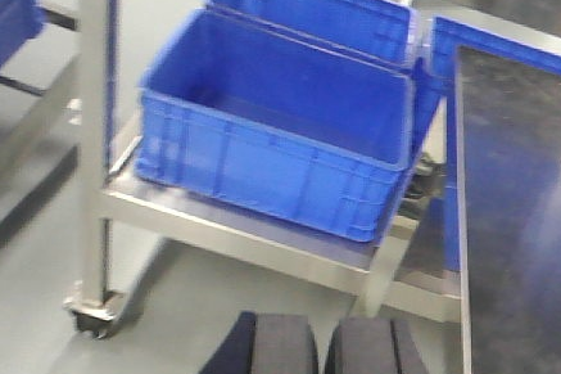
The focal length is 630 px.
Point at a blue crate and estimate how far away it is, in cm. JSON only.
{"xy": [280, 162], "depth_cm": 96.3}
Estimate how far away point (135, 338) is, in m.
1.22
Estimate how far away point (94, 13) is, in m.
0.81
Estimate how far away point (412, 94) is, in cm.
118.7
